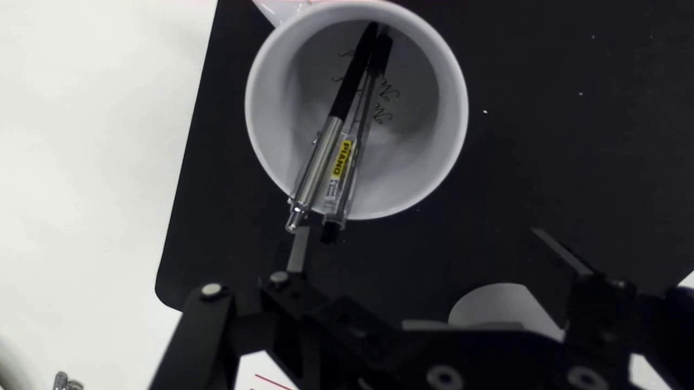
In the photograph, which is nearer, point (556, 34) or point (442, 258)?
point (556, 34)

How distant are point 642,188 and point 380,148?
175mm

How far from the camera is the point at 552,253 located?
13.2 centimetres

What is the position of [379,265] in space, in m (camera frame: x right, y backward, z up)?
(0.031, -0.296, -0.057)

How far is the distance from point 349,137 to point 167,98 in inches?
6.23

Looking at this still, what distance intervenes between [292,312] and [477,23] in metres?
0.197

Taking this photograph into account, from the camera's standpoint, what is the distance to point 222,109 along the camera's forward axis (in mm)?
257

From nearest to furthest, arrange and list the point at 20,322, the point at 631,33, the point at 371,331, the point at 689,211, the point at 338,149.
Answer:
1. the point at 371,331
2. the point at 338,149
3. the point at 631,33
4. the point at 689,211
5. the point at 20,322

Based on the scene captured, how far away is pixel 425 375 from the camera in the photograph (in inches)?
2.88

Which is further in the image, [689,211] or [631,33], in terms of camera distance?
[689,211]

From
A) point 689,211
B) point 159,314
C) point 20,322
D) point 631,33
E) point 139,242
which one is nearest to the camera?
point 631,33

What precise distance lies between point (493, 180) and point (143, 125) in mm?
252

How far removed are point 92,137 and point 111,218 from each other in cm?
7.1

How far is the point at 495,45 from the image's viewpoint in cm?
21.9

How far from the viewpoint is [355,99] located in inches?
7.63

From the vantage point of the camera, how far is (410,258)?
290 mm

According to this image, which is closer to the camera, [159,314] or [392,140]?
[392,140]

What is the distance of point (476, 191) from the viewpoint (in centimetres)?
26.0

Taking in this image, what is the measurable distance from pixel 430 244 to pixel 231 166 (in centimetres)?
16.1

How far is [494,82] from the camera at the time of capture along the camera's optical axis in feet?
0.747

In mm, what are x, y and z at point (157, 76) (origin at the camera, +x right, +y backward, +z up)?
(-125, -253, 80)

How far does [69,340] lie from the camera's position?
391 mm

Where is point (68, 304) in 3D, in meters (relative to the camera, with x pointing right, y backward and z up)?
(-0.269, -0.366, -0.108)
